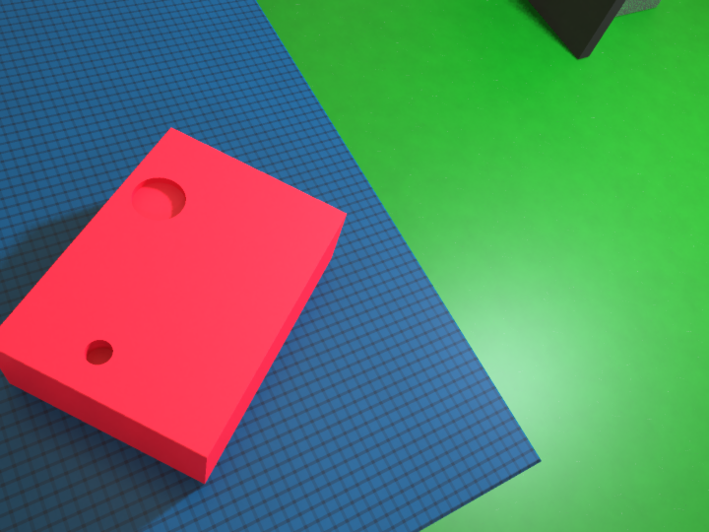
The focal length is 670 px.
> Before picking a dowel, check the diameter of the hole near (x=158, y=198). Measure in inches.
1.4 inches.
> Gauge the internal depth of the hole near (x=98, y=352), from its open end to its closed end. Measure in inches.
0.5 inches.
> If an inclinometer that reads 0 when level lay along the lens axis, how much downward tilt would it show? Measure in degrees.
57 degrees.
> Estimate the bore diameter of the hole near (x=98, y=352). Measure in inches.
0.6 inches.
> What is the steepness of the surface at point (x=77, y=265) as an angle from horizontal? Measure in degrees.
0 degrees.
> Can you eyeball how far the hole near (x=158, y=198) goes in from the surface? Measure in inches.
0.2 inches.
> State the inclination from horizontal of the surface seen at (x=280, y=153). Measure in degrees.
0 degrees.
